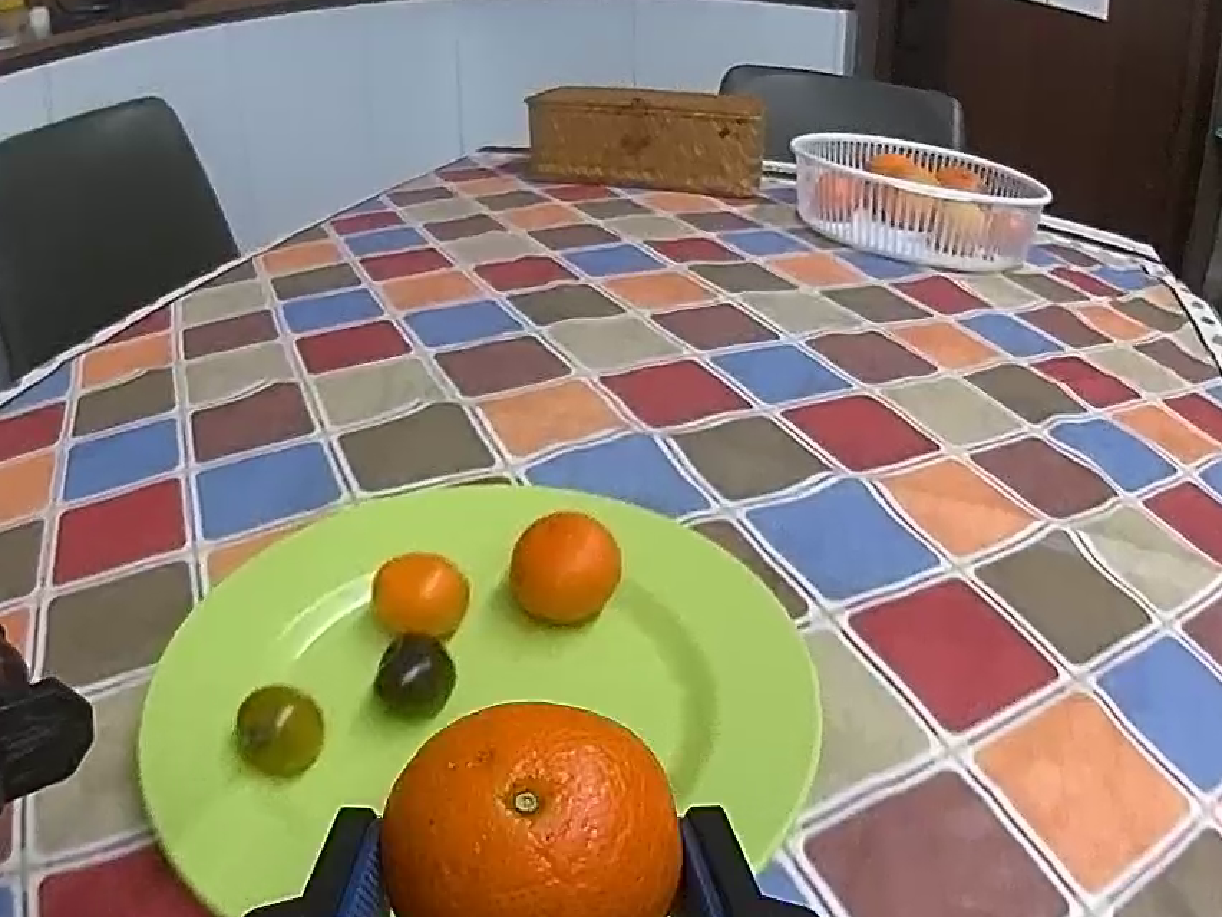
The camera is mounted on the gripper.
[request] In the picture, would the green fruit @ 281,726 be moved right or left to get to the green plate @ 696,655? Answer in JSON.
[reply] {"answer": "right"}
[request] In the wrist camera image, does the green plate @ 696,655 need to be moved right or left to be at the white basket @ 918,221? Answer in JSON.
[reply] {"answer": "right"}
[request] Looking at the picture, would you say the wicker box @ 607,137 is left or right of the white basket @ 918,221? Answer in JSON.
[reply] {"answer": "left"}
[request] Relative to the white basket @ 918,221, tell me if the orange fruit @ 528,830 is right or left in the image. Answer in JSON.
[reply] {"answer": "left"}
